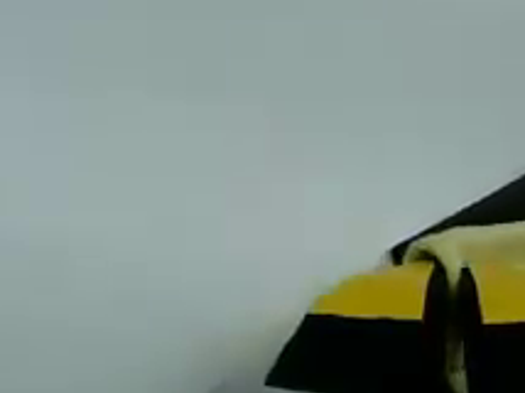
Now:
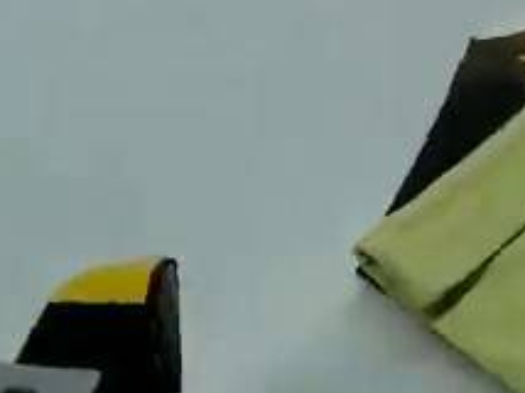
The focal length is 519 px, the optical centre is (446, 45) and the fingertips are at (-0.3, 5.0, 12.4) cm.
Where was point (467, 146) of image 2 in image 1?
out of view
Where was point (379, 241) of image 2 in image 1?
[454, 246]
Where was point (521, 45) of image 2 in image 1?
out of view
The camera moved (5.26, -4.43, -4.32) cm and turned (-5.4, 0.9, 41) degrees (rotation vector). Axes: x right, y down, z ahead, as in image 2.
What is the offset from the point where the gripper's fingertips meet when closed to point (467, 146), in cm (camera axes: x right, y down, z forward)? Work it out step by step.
Match in image 1: out of view, so can't triangulate
Estimated depth ≈ 21.8 cm
Right of the camera = (x - centre x) * depth / focal length = (467 - 446) * 21.8 / 519 = 0.9 cm
Down from the camera = (y - centre y) * depth / focal length = (146 - 45) * 21.8 / 519 = 4.2 cm
From the fingertips = (right, down, depth) - fingertips = (0.9, 4.2, 21.8) - (-0.3, 5.0, 12.4) = (1.2, -0.8, 9.4) cm
Between the fingers? no
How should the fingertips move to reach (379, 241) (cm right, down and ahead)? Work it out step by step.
Match in image 1: (454, 246)
Lens distortion: significant, but it mostly cancels in the depth
Corrected for the turn = (454, 246) rotated by (5.4, -0.9, -41) degrees = (556, 146)
Disparity in x = 556 - 379 = 177 px
Pixels from centre = 556 - 446 = 110 px
Depth = (focal length * move right - pixels from centre * move ahead) / disparity = (519 * 5.26 - 110 * (-4.32)) / 177 = (2729.94 - (-475.2)) / 177 = 3205.14 / 177 = 18.1 cm
Right of the camera ≈ -2.5 cm
Down from the camera ≈ 7.2 cm
From the fingertips = (right, down, depth) - fingertips = (-2.5, 7.2, 18.1) - (-0.3, 5.0, 12.4) = (-2.2, 2.2, 5.7) cm
Between the fingers? no
